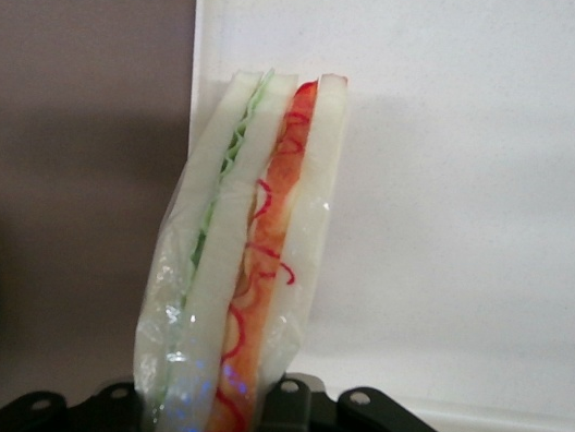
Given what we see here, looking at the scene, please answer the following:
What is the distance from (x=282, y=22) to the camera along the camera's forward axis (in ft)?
0.651

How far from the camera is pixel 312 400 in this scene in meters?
0.107

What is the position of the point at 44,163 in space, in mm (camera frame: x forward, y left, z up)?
(227, 134, 29)

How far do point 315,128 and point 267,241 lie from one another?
0.043 metres

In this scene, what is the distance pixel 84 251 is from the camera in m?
0.243

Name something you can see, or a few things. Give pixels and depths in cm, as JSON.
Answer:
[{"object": "wrapped sandwich", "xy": [246, 276], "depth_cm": 11.4}, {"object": "tray", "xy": [465, 167], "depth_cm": 21.9}]

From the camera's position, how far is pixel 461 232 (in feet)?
0.757

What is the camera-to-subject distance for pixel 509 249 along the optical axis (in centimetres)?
23.3

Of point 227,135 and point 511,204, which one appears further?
point 511,204

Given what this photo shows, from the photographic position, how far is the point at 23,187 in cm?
23.1

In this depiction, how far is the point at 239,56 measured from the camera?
0.668 feet

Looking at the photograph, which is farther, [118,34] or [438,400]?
[438,400]

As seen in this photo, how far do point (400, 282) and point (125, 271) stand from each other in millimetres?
160

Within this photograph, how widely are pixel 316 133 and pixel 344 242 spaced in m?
0.108

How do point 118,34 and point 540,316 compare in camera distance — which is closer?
point 118,34

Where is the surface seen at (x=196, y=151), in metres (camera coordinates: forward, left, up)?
(0.136, 0.030, 0.021)

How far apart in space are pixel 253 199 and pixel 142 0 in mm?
138

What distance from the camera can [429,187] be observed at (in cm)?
22.3
